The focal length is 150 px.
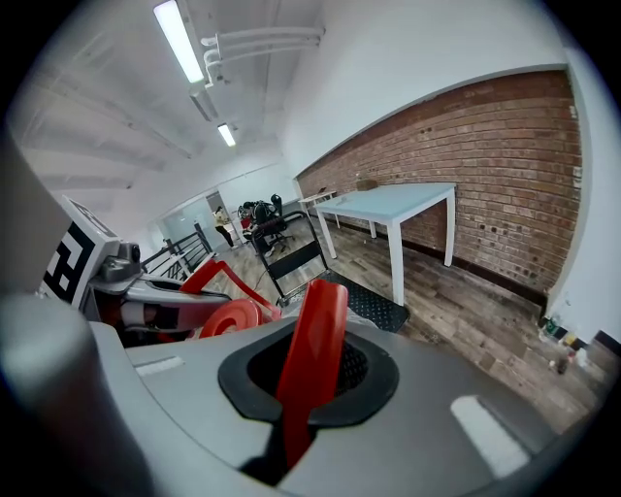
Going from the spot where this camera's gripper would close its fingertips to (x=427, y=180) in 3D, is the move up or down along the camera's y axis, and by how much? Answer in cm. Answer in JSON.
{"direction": "up", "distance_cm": 62.3}

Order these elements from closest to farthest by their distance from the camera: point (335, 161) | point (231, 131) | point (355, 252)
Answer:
1. point (355, 252)
2. point (335, 161)
3. point (231, 131)

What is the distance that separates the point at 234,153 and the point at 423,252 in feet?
18.337

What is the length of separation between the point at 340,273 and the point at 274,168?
449.9 cm

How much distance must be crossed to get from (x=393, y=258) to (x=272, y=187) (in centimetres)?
483.6

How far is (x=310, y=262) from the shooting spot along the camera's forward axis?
2057mm

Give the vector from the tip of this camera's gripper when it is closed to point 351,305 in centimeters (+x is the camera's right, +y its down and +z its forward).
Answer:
(27.6, 35.6, 83.4)

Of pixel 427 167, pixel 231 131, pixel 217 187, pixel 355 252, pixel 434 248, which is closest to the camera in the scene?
pixel 427 167

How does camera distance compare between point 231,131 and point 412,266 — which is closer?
point 412,266

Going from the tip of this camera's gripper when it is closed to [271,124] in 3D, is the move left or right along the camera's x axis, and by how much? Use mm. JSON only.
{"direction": "left", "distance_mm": 1219}

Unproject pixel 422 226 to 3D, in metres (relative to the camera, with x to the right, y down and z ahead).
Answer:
(1.116, -0.193, 1.268)

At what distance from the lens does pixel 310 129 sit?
2.152 meters

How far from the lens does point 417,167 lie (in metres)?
1.041

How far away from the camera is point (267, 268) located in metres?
1.095

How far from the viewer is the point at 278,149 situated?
4437 mm

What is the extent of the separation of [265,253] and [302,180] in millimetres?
2681

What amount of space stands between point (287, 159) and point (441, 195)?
4.562 m

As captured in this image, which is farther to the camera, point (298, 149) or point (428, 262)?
point (298, 149)

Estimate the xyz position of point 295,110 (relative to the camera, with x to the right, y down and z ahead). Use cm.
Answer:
(-33.8, -269.7, 227.0)

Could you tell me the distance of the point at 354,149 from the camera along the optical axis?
5.547 feet

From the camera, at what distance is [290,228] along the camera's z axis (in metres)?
4.292

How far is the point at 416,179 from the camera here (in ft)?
3.634

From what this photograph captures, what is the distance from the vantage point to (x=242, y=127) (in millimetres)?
3095

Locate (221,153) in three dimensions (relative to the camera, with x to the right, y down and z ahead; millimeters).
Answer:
(-2994, -3033, 3887)

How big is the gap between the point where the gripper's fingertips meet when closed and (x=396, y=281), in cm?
92.7

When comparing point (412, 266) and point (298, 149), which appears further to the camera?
point (298, 149)

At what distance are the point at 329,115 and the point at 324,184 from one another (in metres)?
1.501
